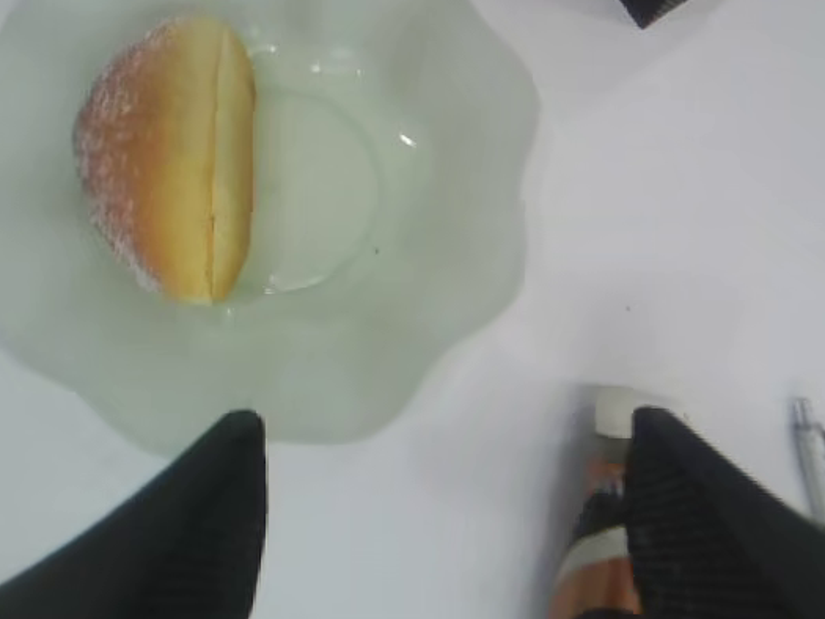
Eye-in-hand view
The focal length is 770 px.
How far should the hand move laterally to line up with the grey pen near (814, 443) (centimetres)?
15.9 right

fingertips to the grey pen near (814, 443), forward component along the gripper's pointing direction only (centimetres)? Number only.
18.2

